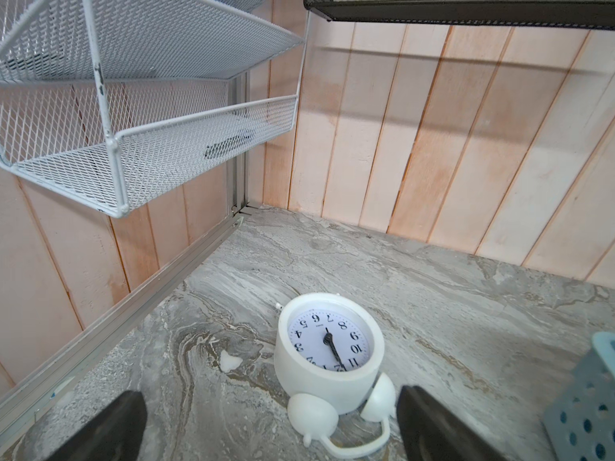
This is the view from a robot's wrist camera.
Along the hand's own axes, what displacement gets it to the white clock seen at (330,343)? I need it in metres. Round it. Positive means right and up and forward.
+0.05, -0.08, +0.10
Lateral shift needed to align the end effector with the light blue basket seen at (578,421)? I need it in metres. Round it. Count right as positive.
+0.20
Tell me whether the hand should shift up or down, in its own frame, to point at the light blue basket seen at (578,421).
down
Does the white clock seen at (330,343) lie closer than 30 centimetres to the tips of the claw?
Yes.
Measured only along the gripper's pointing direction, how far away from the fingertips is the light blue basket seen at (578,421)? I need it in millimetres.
46
